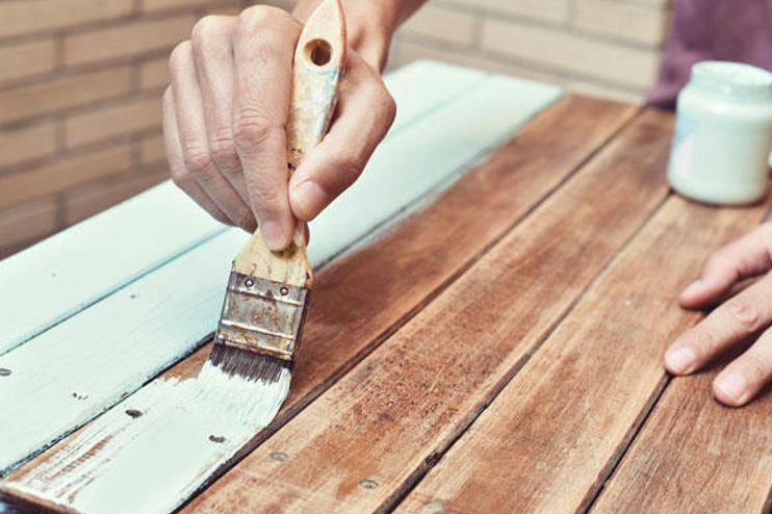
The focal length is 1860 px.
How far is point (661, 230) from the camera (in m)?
1.186
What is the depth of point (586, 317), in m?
1.042
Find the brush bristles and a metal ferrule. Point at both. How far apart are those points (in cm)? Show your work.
Brush bristles: pixel (247, 363), depth ≈ 93.8 cm
Metal ferrule: pixel (262, 315), depth ≈ 93.9 cm
Offset in the image plane ≈ 2.5 cm
Depth offset = 93.9 − 93.8 = 0.1 cm
Straight-line distance = √(offset in the image plane² + depth offset²) = √(2.5² + 0.1²) = 2.5 cm
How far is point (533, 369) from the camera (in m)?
0.977
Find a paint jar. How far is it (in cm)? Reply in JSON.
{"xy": [724, 133], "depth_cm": 120.6}
